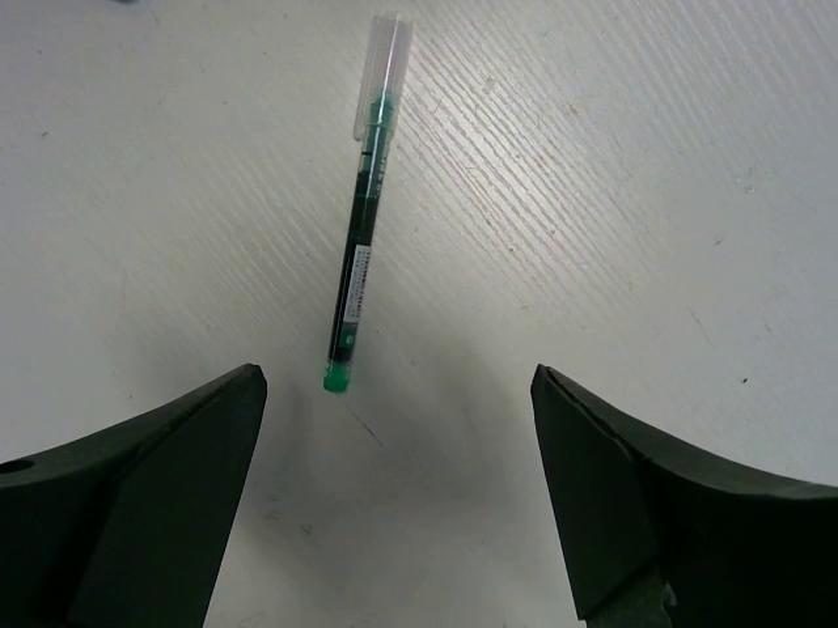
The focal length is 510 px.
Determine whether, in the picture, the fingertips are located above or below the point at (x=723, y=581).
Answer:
Above
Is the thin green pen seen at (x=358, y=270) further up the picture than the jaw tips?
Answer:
Yep
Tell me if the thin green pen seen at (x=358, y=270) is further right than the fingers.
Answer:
Nope
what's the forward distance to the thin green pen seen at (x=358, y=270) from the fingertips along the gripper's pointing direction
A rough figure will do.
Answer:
Approx. 57 millimetres
